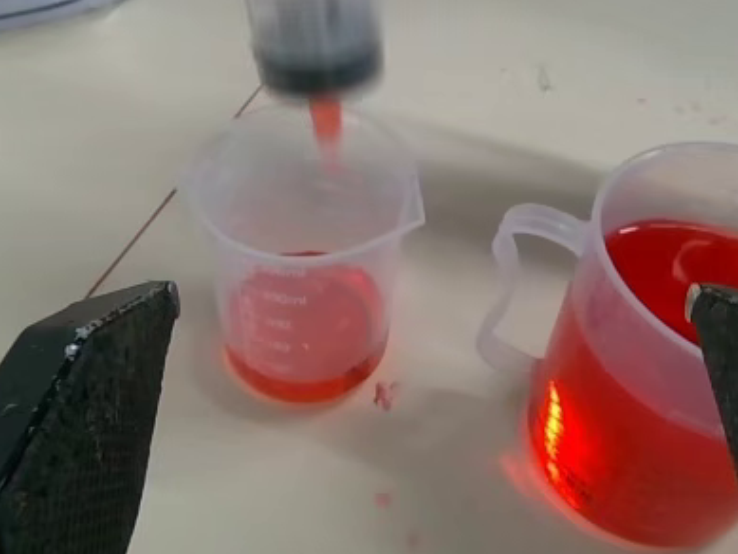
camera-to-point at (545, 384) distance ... 0.25 m
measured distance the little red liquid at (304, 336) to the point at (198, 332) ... 0.06 m
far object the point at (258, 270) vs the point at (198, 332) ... The point at (198, 332)
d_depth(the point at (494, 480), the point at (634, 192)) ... 0.04 m
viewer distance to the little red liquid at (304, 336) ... 0.27 m
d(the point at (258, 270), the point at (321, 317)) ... 0.03 m
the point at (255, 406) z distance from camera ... 0.28 m
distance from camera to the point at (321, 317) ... 0.26 m
